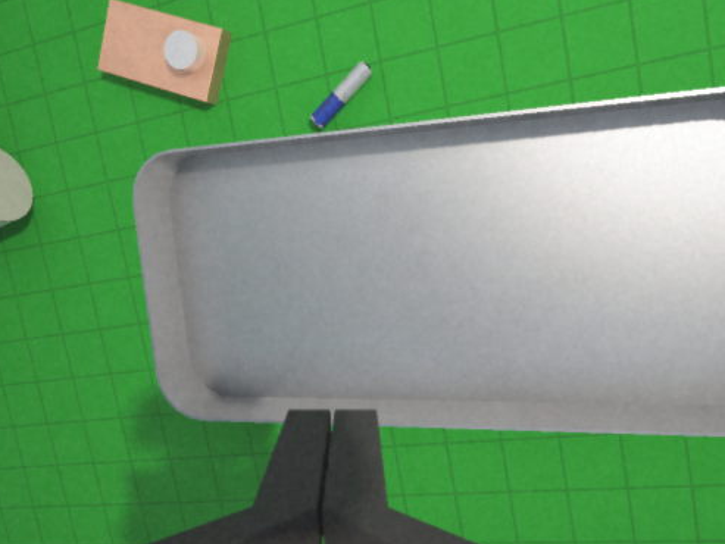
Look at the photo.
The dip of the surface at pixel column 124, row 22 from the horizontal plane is 0 degrees.
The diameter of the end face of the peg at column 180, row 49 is 22 millimetres.
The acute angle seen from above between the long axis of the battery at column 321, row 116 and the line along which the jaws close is 44 degrees.
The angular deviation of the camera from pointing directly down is 18 degrees.
